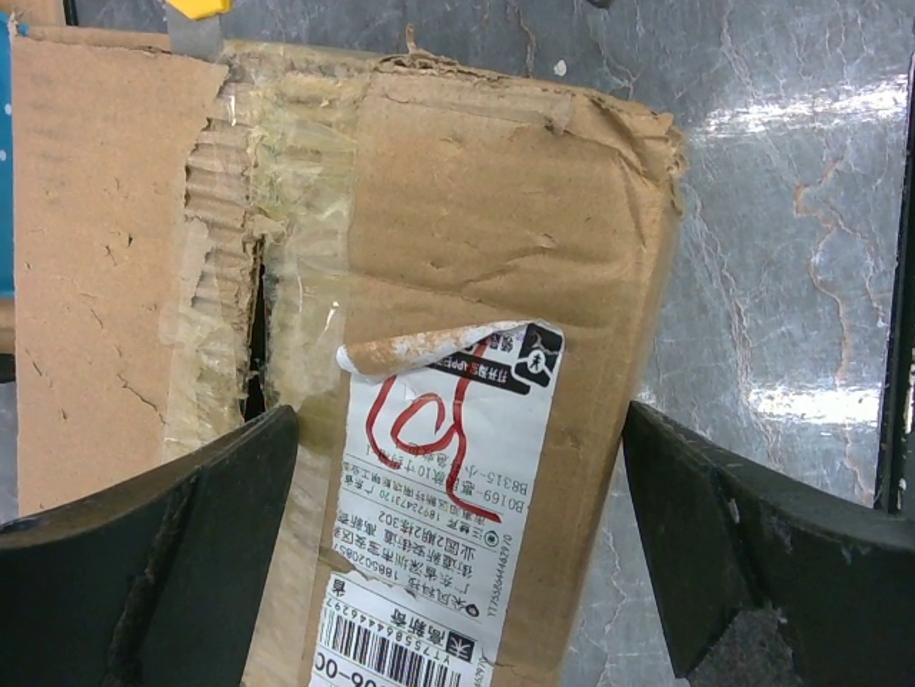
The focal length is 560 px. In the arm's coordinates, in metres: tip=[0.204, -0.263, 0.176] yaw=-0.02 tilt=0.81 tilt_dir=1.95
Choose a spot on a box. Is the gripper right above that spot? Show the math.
Box: pixel (459, 228)
Spot straight below the gripper: (459, 416)
Gap right in the picture ≈ 0.009 m
Gap up in the picture ≈ 0.048 m
Picture right, in the arm's axes = (cos(yaw), sin(yaw)) = (cos(-0.02), sin(-0.02)) = (1.000, -0.020)
Picture up, in the arm's axes = (-sin(yaw), cos(yaw)) = (0.020, 1.000)
Move = gap right × picture right + gap up × picture up = 0.009 × (1.000, -0.020) + 0.048 × (0.020, 1.000) = (0.010, 0.048) m
Target = tip + move = (0.204, -0.263) + (0.010, 0.048) = (0.214, -0.215) m
Length of the move = √(0.010² + 0.048²) = 0.049 m
Lined up (within 0.02 m)? 0.049 ≥ 0.02, so no
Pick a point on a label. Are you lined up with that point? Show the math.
Label: pixel (446, 435)
Spot straight below the gripper: (459, 416)
Gap right in the picture ≈ 0.005 m (as if seen from straight overhead; perspective puts the point's pixel left of the landing spot)
Gap up in the picture ≈ 0.001 m
Picture right, in the arm's axes = (cos(yaw), sin(yaw)) = (cos(-0.02), sin(-0.02)) = (1.000, -0.020)
Picture up, in the arm's axes = (-sin(yaw), cos(yaw)) = (0.020, 1.000)
Move = gap right × picture right + gap up × picture up = 0.005 × (1.000, -0.020) + 0.001 × (0.020, 1.000) = (0.005, 0.001) m
Target = tip + move = (0.204, -0.263) + (0.005, 0.001) = (0.209, -0.262) m
Length of the move = √(0.005² + 0.001²) = 0.005 m
Lined up (within 0.02 m)? 0.005 < 0.02, so yes
